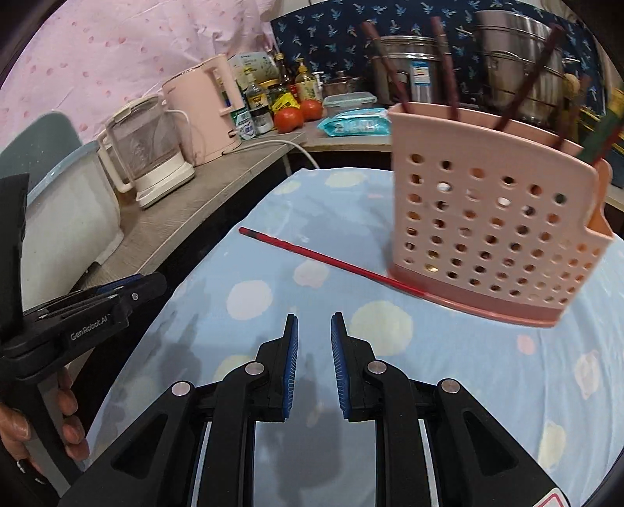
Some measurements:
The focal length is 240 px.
viewer distance to the red chopstick near (312, 256): 10 inches
range to the holder near (491, 234): 5 inches
farther one between the surface at (334, 174) and the surface at (504, 169): the surface at (334, 174)
the red chopstick near (312, 256) distance from the holder near (491, 234): 7 inches
